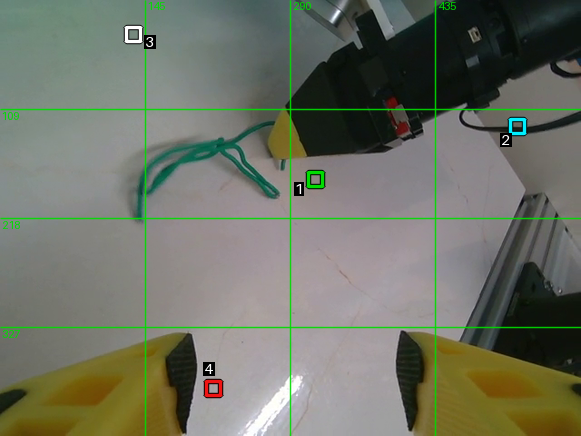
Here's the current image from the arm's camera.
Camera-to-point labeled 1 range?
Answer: approximately 0.284 m
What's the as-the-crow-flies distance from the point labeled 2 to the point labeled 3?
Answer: approximately 0.590 m
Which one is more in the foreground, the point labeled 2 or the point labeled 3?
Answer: the point labeled 3
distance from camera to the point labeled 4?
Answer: approximately 0.182 m
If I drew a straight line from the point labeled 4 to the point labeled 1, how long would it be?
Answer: approximately 0.167 m
